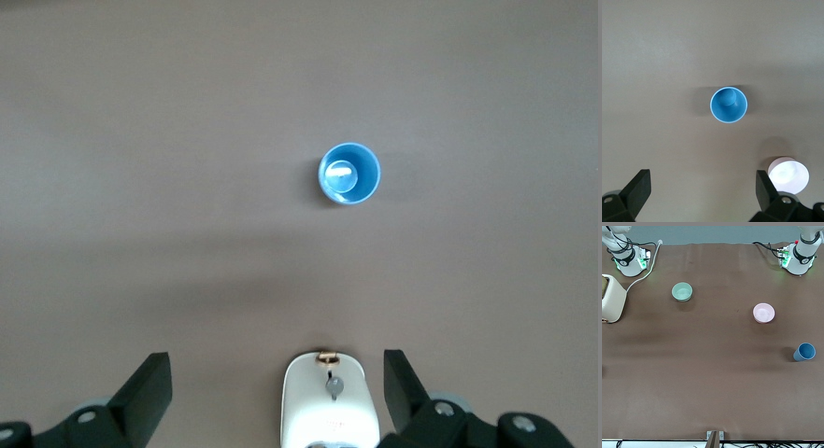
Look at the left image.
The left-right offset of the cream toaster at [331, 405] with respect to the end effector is 5.4 cm to the right.
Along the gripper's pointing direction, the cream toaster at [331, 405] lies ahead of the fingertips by 28.9 cm.
